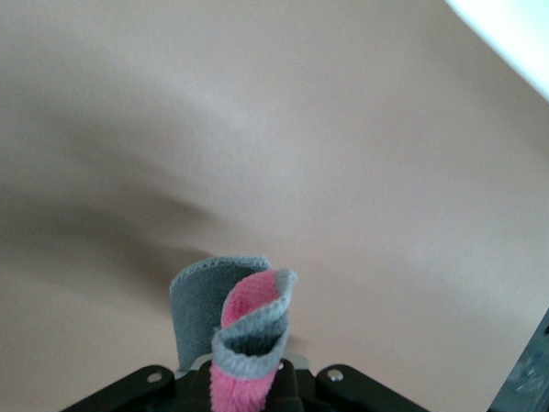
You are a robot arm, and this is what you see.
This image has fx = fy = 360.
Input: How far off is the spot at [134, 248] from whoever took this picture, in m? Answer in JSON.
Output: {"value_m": 0.274}
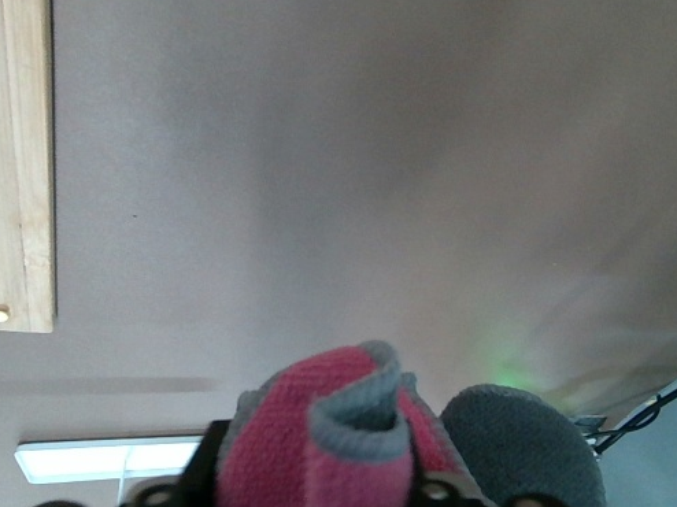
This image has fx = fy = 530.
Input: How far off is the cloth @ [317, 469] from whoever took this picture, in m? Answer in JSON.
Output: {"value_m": 0.110}
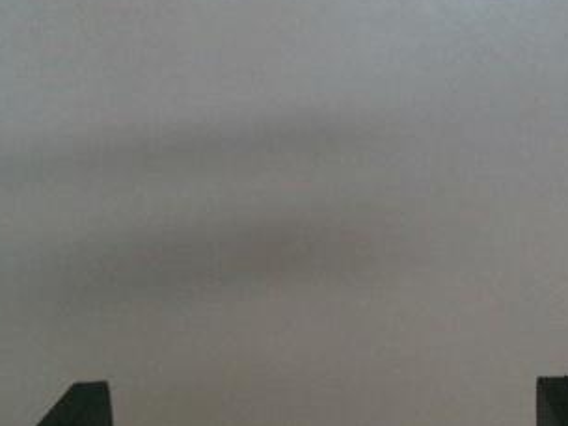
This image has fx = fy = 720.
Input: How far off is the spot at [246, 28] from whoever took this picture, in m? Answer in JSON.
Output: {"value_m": 0.572}
